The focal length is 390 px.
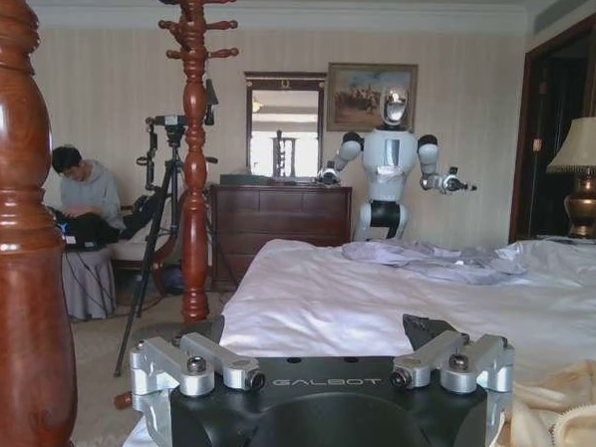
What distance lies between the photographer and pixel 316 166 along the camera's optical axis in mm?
3701

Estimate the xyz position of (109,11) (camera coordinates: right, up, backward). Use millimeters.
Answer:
(-1739, 1956, -3615)

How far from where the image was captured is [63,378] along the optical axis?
49.8cm

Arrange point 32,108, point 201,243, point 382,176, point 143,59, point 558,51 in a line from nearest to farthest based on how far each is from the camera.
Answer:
point 32,108 → point 201,243 → point 382,176 → point 558,51 → point 143,59

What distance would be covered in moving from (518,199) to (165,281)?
320.8cm

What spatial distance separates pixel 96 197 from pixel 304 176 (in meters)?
1.78

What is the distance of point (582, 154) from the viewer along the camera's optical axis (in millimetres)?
2317

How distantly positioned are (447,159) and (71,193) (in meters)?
3.26

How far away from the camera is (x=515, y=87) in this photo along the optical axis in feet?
11.88

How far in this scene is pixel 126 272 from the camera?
131.09 inches

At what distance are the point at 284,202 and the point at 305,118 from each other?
0.88 m

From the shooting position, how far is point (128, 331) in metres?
1.85

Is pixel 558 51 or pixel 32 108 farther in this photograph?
pixel 558 51

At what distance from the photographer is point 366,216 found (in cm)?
223.3

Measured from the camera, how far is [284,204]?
3286mm

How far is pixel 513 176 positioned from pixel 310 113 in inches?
78.50

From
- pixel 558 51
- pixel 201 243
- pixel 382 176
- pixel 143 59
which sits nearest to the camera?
pixel 201 243

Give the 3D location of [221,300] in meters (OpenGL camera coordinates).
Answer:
(-0.587, -0.593, -3.008)

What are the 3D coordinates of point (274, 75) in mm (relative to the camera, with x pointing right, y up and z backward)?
(-212, 1346, -3582)

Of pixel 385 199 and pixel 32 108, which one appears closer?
pixel 32 108

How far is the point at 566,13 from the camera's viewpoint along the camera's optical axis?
9.980 feet

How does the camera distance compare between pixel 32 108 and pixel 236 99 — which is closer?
pixel 32 108

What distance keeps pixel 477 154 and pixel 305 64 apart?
1.81m
